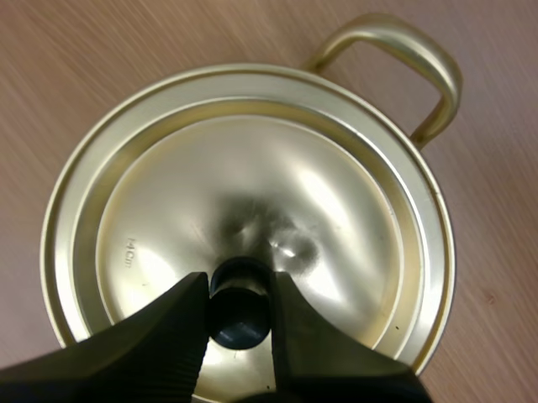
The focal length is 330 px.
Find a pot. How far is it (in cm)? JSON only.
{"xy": [262, 163], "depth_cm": 13.2}
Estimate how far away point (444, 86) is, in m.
0.103
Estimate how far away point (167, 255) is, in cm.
14.0
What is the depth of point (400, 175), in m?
0.130
